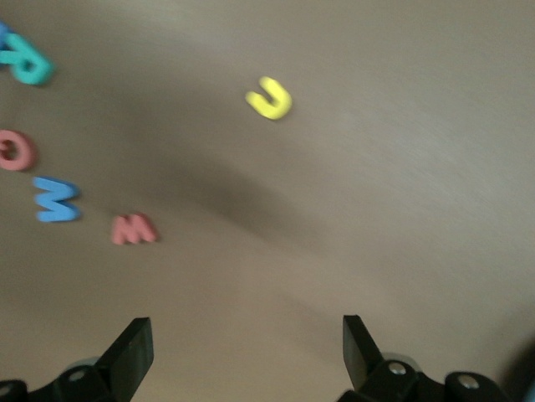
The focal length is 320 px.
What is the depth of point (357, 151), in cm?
24.3
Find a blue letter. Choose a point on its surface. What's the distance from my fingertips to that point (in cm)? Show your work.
Where the fingertips would meet: pixel (248, 320), depth ≈ 16.4 cm
Blue letter: pixel (60, 190), depth ≈ 26.4 cm
Ahead = object depth - fingertip depth = 26.4 - 16.4 = 10.0 cm
Right of the fingertips ≈ -16.1 cm
Down from the fingertips ≈ -6.9 cm
Straight-line distance = sqrt(ahead^2 + right^2 + down^2) = sqrt(10.0^2 + (-16.1)^2 + (-6.9)^2) = 20.2 cm
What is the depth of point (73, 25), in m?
0.24
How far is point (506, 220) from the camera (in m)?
0.25
